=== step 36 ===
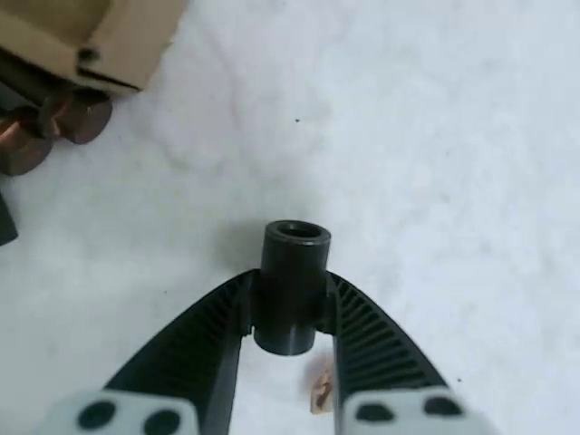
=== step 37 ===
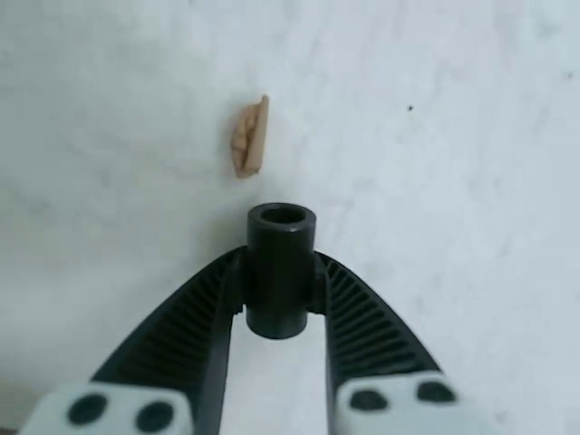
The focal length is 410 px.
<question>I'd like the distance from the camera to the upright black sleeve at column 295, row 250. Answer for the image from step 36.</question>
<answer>102 millimetres</answer>
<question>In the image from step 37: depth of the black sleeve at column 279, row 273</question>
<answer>113 millimetres</answer>
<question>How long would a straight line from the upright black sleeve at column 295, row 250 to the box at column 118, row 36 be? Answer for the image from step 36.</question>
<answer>59 millimetres</answer>
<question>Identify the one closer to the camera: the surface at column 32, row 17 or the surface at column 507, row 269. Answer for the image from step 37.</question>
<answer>the surface at column 32, row 17</answer>
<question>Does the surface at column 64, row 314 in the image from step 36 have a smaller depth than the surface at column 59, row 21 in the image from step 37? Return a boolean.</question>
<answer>false</answer>
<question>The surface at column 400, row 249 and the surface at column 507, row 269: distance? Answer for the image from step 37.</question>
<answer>42 millimetres</answer>
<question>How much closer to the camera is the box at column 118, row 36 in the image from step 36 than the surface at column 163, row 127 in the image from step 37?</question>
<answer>38 millimetres</answer>
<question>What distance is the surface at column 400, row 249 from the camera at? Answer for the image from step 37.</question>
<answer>135 millimetres</answer>
